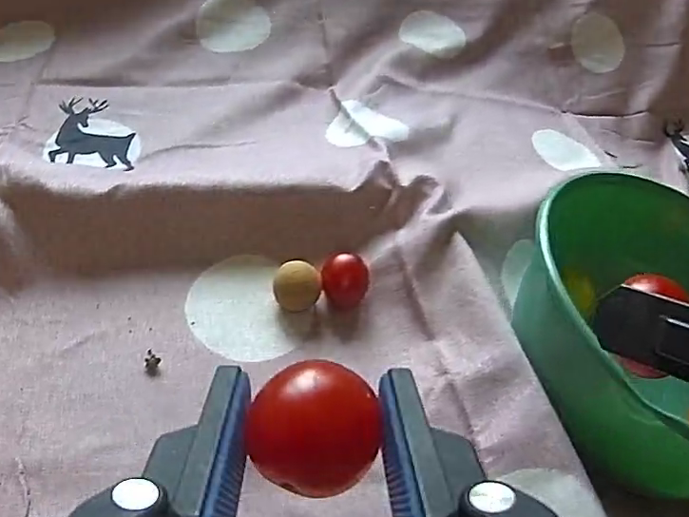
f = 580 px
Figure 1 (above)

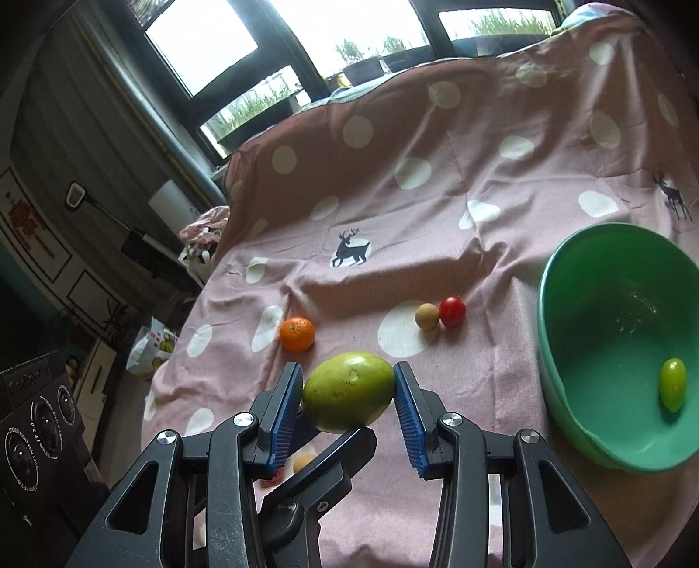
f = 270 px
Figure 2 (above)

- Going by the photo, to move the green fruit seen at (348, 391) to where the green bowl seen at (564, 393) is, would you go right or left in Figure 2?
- right
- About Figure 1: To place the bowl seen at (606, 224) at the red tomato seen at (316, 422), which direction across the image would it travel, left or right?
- left
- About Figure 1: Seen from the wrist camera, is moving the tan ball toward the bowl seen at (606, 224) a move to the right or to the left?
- right
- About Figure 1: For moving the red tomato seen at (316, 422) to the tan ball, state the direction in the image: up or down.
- up
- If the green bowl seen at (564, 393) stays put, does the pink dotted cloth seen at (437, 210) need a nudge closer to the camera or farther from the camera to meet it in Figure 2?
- closer
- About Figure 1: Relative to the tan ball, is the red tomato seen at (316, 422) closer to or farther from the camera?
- closer
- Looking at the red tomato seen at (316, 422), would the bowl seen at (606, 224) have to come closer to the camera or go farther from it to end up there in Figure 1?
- closer
